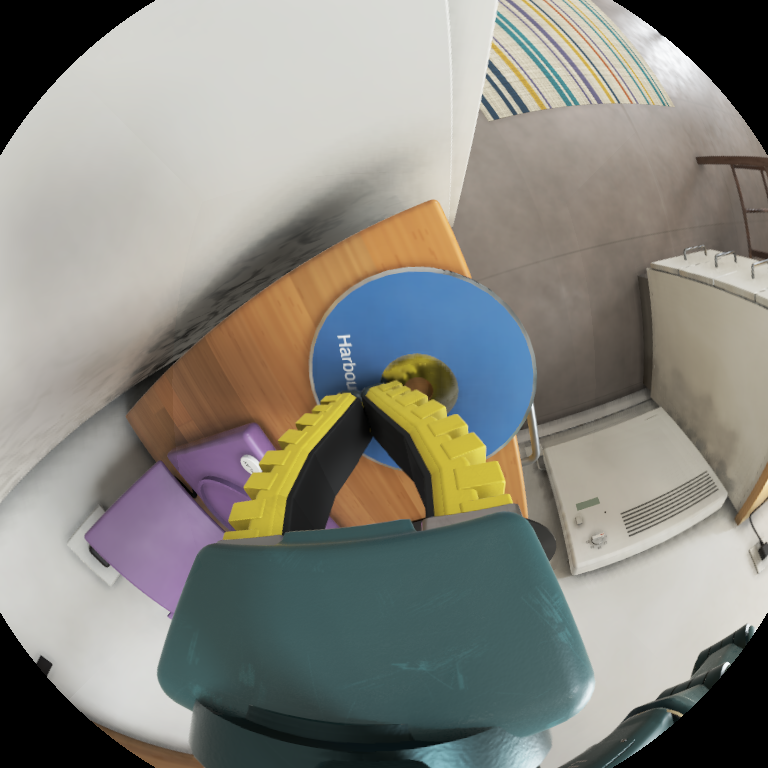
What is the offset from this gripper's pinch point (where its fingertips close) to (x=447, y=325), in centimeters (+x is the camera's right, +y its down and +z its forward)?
(3.7, -4.1, -2.4)

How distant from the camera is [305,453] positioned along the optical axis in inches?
3.77

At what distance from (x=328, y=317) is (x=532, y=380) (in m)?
0.104

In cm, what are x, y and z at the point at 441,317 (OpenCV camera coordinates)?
(2.5, -2.9, 11.4)

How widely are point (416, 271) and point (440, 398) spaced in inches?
2.47

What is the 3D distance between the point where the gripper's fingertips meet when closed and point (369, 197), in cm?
13.6

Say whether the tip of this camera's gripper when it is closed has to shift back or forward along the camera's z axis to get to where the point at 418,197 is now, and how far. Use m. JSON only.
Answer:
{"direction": "forward", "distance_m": 0.050}

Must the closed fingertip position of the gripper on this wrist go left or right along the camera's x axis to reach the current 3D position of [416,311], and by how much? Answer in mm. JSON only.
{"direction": "right", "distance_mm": 23}

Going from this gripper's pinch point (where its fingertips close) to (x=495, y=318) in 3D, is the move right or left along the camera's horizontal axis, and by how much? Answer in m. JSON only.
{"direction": "right", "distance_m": 0.057}

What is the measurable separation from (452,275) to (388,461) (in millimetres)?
113

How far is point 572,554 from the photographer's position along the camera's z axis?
44.5 cm

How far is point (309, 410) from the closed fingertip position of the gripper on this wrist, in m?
0.042

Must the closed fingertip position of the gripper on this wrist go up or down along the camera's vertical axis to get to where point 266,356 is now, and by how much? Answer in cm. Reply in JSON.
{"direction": "up", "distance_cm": 3.1}

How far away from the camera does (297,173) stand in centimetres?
7.8

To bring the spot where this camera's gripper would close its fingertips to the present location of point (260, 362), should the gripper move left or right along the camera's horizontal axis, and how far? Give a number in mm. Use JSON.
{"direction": "left", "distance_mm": 66}

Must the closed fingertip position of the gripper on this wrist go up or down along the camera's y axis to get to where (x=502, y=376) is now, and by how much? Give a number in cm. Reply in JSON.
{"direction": "up", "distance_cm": 1.9}

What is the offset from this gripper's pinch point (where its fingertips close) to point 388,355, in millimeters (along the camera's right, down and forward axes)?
(11, -29, -11)

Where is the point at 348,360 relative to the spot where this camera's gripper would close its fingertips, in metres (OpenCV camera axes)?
(-0.009, -0.027, -0.005)

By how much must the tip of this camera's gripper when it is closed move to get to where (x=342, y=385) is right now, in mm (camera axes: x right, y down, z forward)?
(-14, -14, 3)

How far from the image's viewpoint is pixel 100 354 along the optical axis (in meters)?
0.103
